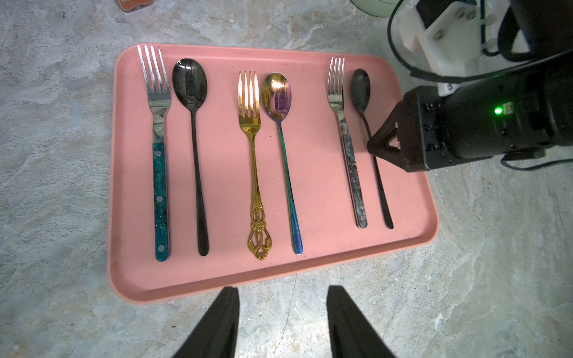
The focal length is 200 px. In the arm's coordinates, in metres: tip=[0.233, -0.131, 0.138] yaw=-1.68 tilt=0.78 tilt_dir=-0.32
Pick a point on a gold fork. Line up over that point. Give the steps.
Gold fork: at (249, 102)
Where the gripper would land: (260, 265)
Error right in the picture ≈ -0.019 m
Error up in the picture ≈ 0.183 m
Picture right, in the arm's axes = (cos(yaw), sin(yaw)) = (cos(-1.68), sin(-1.68)) = (-0.109, -0.994)
Picture up, in the arm's axes = (-sin(yaw), cos(yaw)) = (0.994, -0.109)
Move = error right * picture right + error up * picture up = -0.019 * (-0.109, -0.994) + 0.183 * (0.994, -0.109) = (0.184, -0.001) m
Goal = tip + move = (0.233, -0.131) + (0.184, -0.001) = (0.417, -0.132) m
Length of the move = sqrt(0.184^2 + (-0.001)^2) = 0.184 m
Already lined up (within 0.02 m)? 0.184 >= 0.02, so no
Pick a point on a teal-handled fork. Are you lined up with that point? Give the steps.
Teal-handled fork: at (160, 123)
Where the gripper would land: (260, 265)
Error right in the picture ≈ -0.117 m
Error up in the picture ≈ 0.144 m
Picture right, in the arm's axes = (cos(yaw), sin(yaw)) = (cos(-1.68), sin(-1.68)) = (-0.109, -0.994)
Picture up, in the arm's axes = (-sin(yaw), cos(yaw)) = (0.994, -0.109)
Move = error right * picture right + error up * picture up = -0.117 * (-0.109, -0.994) + 0.144 * (0.994, -0.109) = (0.156, 0.101) m
Goal = tip + move = (0.233, -0.131) + (0.156, 0.101) = (0.389, -0.030) m
Length of the move = sqrt(0.156^2 + 0.101^2) = 0.186 m
Lined up (within 0.02 m)? 0.186 >= 0.02, so no
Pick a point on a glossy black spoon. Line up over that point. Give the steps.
Glossy black spoon: at (189, 80)
Where the gripper would land: (260, 265)
Error right in the picture ≈ -0.088 m
Error up in the picture ≈ 0.192 m
Picture right, in the arm's axes = (cos(yaw), sin(yaw)) = (cos(-1.68), sin(-1.68)) = (-0.109, -0.994)
Picture up, in the arm's axes = (-sin(yaw), cos(yaw)) = (0.994, -0.109)
Move = error right * picture right + error up * picture up = -0.088 * (-0.109, -0.994) + 0.192 * (0.994, -0.109) = (0.200, 0.067) m
Goal = tip + move = (0.233, -0.131) + (0.200, 0.067) = (0.433, -0.064) m
Length of the move = sqrt(0.200^2 + 0.067^2) = 0.211 m
Already lined up (within 0.02 m)? 0.211 >= 0.02, so no
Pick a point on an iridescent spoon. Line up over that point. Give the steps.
Iridescent spoon: at (277, 93)
Where the gripper would land: (260, 265)
Error right in the picture ≈ 0.014 m
Error up in the picture ≈ 0.188 m
Picture right, in the arm's axes = (cos(yaw), sin(yaw)) = (cos(-1.68), sin(-1.68)) = (-0.109, -0.994)
Picture up, in the arm's axes = (-sin(yaw), cos(yaw)) = (0.994, -0.109)
Move = error right * picture right + error up * picture up = 0.014 * (-0.109, -0.994) + 0.188 * (0.994, -0.109) = (0.185, -0.034) m
Goal = tip + move = (0.233, -0.131) + (0.185, -0.034) = (0.418, -0.165) m
Length of the move = sqrt(0.185^2 + (-0.034)^2) = 0.188 m
Already lined up (within 0.02 m)? 0.188 >= 0.02, so no
